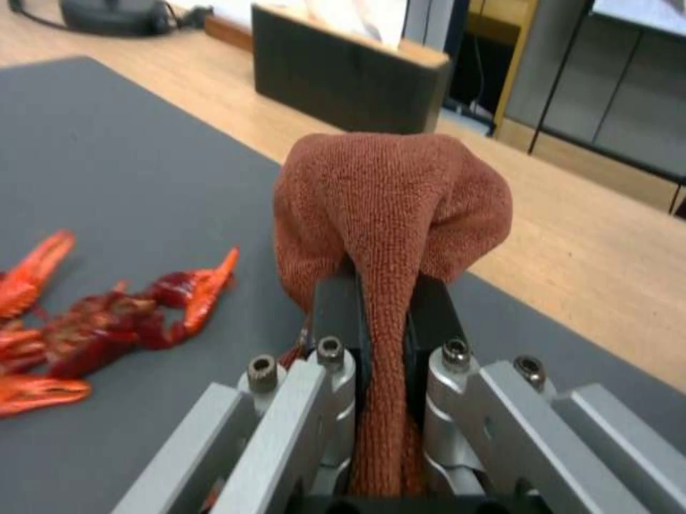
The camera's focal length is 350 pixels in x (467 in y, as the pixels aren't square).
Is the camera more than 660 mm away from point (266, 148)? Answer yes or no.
No.
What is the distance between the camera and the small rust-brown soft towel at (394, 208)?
Roughly 120 mm.
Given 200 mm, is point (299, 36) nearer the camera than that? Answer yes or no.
No.
